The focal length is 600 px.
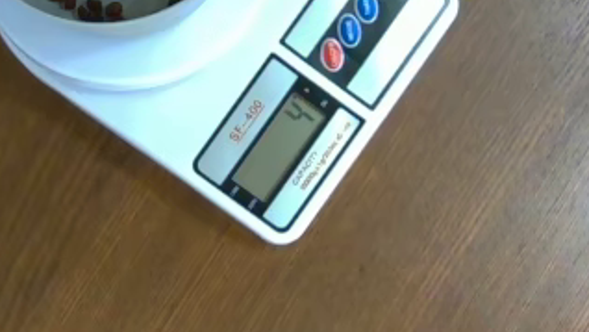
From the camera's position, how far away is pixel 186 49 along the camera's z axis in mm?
276

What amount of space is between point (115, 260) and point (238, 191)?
0.07 metres

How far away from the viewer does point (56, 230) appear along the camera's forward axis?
29.2 cm

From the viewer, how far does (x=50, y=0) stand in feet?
0.87

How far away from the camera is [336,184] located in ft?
0.98

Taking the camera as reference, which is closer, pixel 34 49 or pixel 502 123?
pixel 34 49

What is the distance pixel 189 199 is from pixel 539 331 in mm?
182

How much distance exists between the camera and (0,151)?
0.30 metres

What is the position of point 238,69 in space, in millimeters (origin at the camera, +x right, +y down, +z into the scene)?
(-28, -46, 292)

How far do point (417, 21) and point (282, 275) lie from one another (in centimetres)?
13.9

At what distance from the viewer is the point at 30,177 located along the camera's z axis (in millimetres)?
295

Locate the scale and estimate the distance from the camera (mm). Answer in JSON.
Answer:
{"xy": [330, 88], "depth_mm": 301}

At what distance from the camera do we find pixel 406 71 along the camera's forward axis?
0.31 m

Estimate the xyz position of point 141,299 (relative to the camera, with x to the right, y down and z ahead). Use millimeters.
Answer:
(-77, 67, 292)

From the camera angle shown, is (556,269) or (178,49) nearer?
(178,49)

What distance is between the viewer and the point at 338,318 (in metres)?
0.30

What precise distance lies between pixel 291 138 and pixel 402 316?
0.10 meters

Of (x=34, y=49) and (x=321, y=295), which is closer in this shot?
(x=34, y=49)
